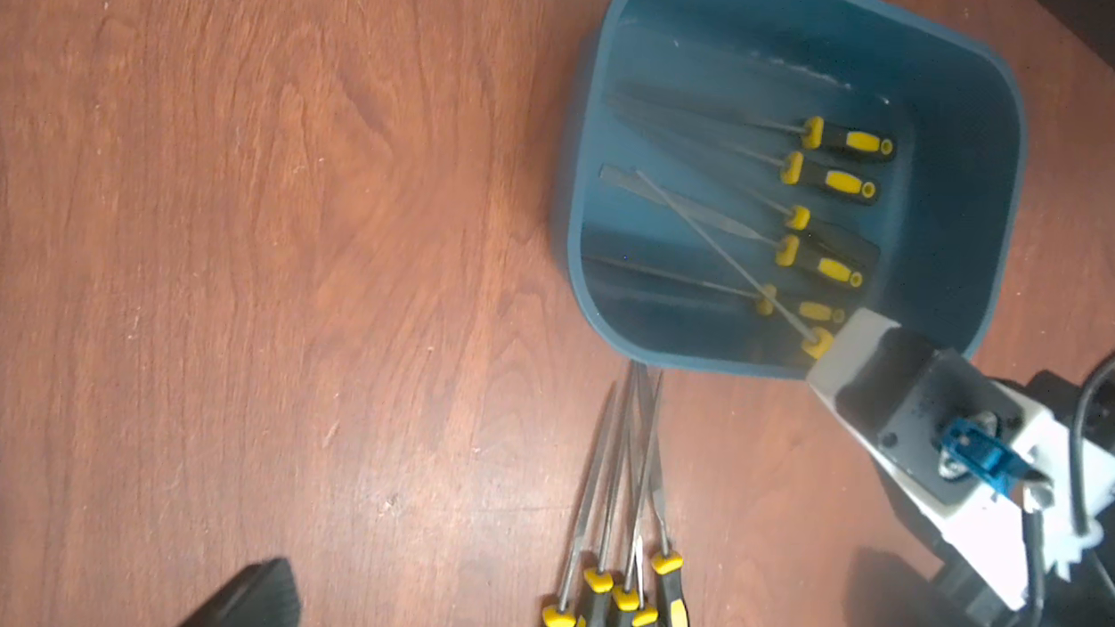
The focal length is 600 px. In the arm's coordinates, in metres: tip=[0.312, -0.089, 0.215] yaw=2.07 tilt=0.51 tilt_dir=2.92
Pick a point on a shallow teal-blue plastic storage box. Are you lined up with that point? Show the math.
Shallow teal-blue plastic storage box: at (723, 24)
Going straight down, the gripper lands at: (429, 306)
Error right in the picture ≈ 0.148 m
Error up in the picture ≈ 0.130 m
Picture right, in the arm's axes = (cos(yaw), sin(yaw)) = (cos(2.07), sin(2.07)) = (-0.479, 0.878)
Picture up, in the arm's axes = (-sin(yaw), cos(yaw)) = (-0.878, -0.479)
Move = error right * picture right + error up * picture up = 0.148 * (-0.479, 0.878) + 0.130 * (-0.878, -0.479) = (-0.185, 0.068) m
New position = tip + move = (0.312, -0.089) + (-0.185, 0.068) = (0.127, -0.021) m
Length of the move = sqrt((-0.185)^2 + 0.068^2) = 0.197 m
Lined up (within 0.02 m)? 0.197 >= 0.02, so no
